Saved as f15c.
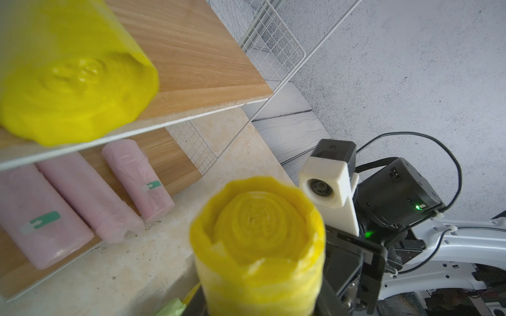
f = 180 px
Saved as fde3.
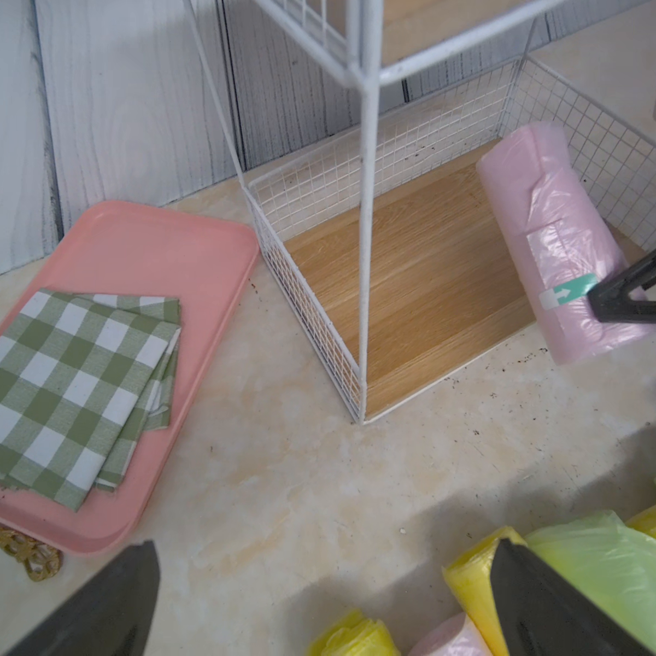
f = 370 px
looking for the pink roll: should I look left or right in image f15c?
left
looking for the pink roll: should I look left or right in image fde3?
right
